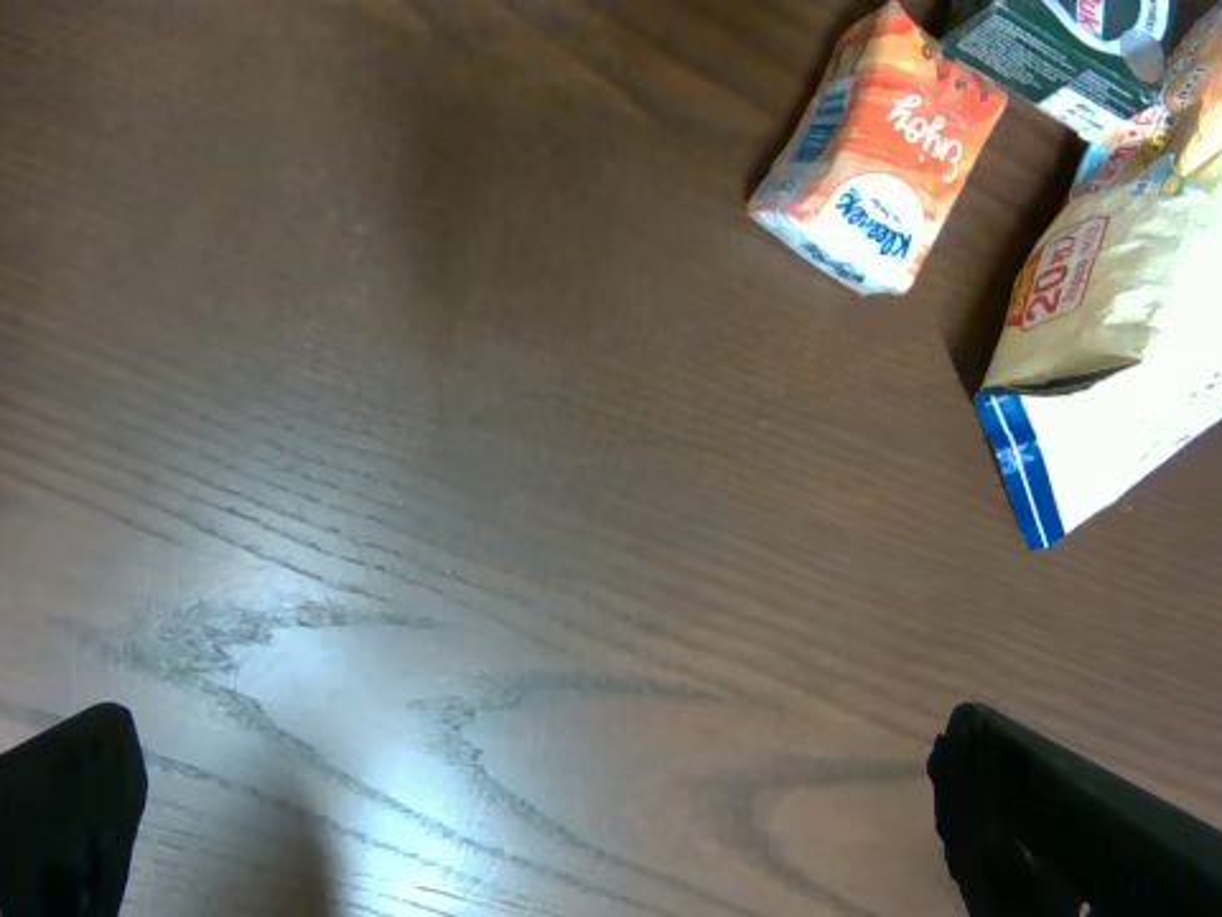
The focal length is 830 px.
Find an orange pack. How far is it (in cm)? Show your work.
Location: (866, 177)
Opposite edges: (811, 110), (957, 192)
Span in pixels = sqrt((957 - 811)**2 + (192 - 110)**2) = 167 px
Physical span ~ 5.2 cm
Depth = focal length * physical span / span in pixels = 830 * 5.2 / 167 = 25.8 cm
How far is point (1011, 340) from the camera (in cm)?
27.5
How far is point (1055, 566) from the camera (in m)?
0.316
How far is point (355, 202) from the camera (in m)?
0.259
